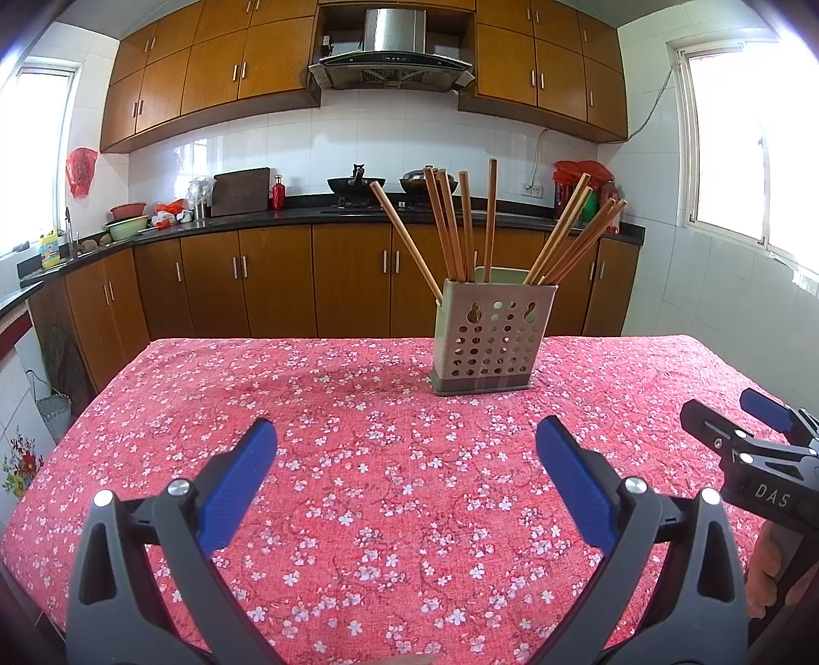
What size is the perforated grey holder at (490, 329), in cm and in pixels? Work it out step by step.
Actual size ≈ 15.7 cm
Opposite edges: (486, 392), (500, 268)
Size in pixels = √((500 - 486)² + (392 - 268)²) = 125 px
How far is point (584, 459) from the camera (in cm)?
7.7
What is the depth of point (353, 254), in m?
1.46
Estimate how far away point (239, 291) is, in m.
1.47
